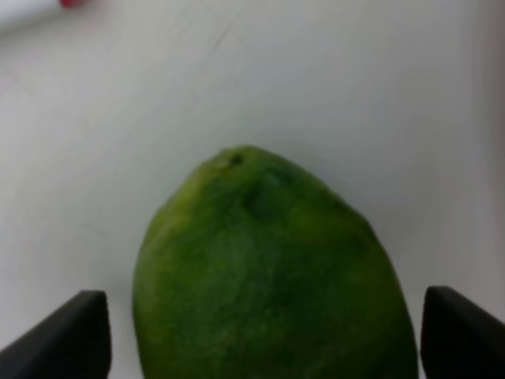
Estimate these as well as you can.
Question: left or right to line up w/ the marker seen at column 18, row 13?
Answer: left

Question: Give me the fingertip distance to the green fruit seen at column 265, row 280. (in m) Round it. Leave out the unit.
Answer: 0.04

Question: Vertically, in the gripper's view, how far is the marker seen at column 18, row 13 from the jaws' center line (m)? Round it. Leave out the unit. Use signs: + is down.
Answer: -0.07

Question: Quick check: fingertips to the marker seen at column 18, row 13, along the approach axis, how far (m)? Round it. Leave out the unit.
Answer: 0.02

